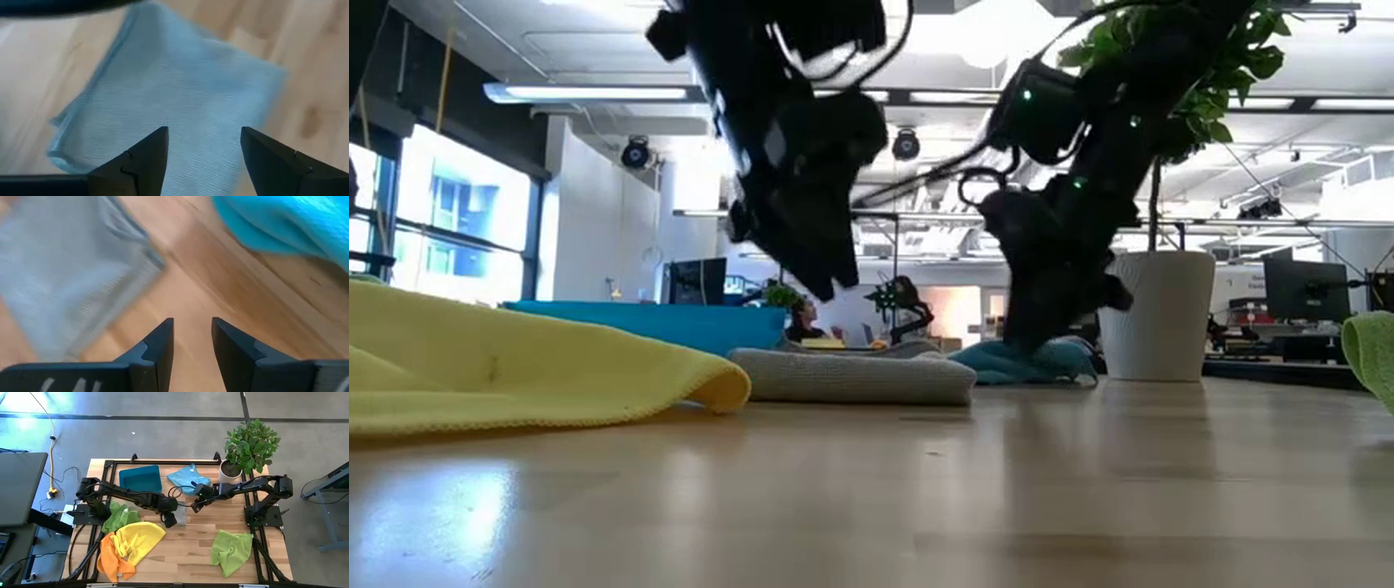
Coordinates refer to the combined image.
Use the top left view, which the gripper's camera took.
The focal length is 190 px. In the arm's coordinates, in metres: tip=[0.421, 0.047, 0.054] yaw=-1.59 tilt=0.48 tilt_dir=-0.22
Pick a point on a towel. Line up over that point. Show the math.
Towel: at (177, 95)
Going straight down, the gripper lands at: (194, 132)
Error right in the picture ≈ -0.017 m
Error up in the picture ≈ 0.033 m
Picture right, in the arm's axes = (cos(yaw), sin(yaw)) = (cos(-1.59), sin(-1.59)) = (-0.019, -1.000)
Picture up, in the arm's axes = (-sin(yaw), cos(yaw)) = (1.000, -0.019)
Move = error right * picture right + error up * picture up = -0.017 * (-0.019, -1.000) + 0.033 * (1.000, -0.019) = (0.033, 0.016) m
Goal = tip + move = (0.421, 0.047) + (0.033, 0.016) = (0.454, 0.063) m
Length of the move = sqrt(0.033^2 + 0.016^2) = 0.037 m
Lined up to begin with (within 0.02 m)? 0.037 >= 0.02, so no
